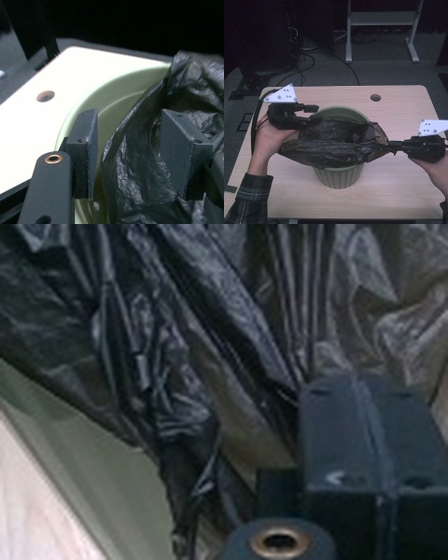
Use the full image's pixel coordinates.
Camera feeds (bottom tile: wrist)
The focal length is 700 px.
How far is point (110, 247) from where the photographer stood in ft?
0.397

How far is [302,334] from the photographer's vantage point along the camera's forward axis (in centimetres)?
12.4

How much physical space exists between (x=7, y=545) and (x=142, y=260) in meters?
0.228

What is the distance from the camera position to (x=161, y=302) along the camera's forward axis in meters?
0.121

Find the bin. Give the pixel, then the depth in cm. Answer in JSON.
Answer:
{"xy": [424, 229], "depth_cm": 11.7}

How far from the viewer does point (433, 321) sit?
12.4cm

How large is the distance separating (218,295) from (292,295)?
0.015 m

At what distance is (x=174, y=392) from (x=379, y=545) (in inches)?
2.08

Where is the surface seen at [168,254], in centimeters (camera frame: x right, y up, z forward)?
(-0.9, 2.4, 12.2)

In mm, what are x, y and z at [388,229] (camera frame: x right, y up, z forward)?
(29, 28, 118)

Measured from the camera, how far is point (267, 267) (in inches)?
4.98

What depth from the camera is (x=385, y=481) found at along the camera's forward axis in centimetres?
7.7

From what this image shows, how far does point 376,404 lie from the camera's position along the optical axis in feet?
0.316

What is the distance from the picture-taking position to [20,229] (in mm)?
119

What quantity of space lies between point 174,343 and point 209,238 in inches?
0.78
